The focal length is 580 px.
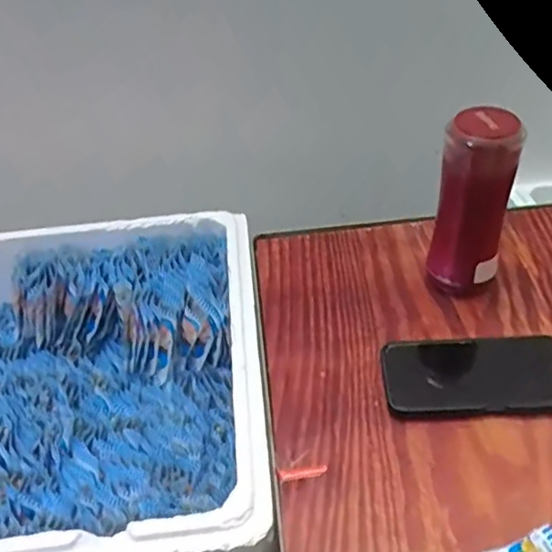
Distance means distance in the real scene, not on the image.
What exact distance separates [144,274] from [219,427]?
201 mm

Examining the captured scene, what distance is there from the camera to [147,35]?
47.6cm

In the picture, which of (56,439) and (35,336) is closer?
(56,439)

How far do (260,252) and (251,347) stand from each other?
0.16m

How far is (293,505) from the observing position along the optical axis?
467 millimetres

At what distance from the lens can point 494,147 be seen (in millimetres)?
513

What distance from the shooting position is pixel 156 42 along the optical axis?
1.634ft

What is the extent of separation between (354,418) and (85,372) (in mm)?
358

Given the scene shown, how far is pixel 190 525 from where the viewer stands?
0.44 metres

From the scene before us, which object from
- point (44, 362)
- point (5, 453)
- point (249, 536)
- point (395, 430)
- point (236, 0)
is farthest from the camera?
point (44, 362)

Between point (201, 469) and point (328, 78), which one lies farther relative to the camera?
point (328, 78)

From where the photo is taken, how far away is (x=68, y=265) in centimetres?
71.3

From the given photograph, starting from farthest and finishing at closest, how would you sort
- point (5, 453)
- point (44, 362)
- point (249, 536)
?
point (44, 362) > point (5, 453) > point (249, 536)

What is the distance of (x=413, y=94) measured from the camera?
88.4 centimetres

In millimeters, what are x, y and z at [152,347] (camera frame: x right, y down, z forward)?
(-141, 82, 671)

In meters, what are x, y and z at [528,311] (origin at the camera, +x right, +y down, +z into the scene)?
(0.257, 0.036, 0.595)

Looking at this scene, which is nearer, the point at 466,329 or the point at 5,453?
the point at 466,329

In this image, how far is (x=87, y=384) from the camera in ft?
2.28

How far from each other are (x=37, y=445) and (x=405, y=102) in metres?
0.69

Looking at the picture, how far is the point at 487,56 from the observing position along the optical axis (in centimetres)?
89.6

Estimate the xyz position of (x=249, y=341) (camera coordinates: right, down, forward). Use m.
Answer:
(-0.026, 0.065, 0.577)

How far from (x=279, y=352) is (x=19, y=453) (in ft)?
1.04

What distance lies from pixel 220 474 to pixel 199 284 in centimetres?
20.8
